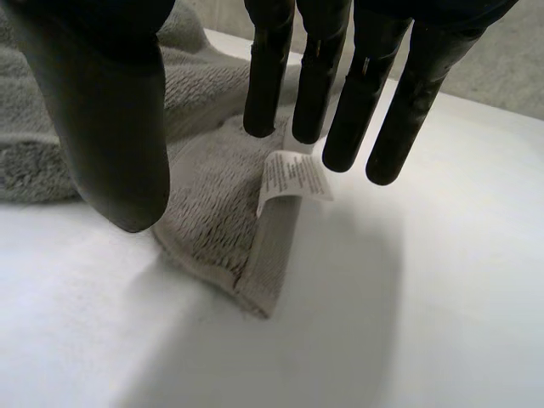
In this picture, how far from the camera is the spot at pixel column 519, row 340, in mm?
212
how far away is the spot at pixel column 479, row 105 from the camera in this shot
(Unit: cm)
56.6
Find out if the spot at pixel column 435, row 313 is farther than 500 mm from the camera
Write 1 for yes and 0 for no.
0
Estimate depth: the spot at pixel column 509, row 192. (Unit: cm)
35.0
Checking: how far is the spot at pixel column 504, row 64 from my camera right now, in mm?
543
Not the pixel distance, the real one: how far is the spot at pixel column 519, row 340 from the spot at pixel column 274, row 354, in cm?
16.1
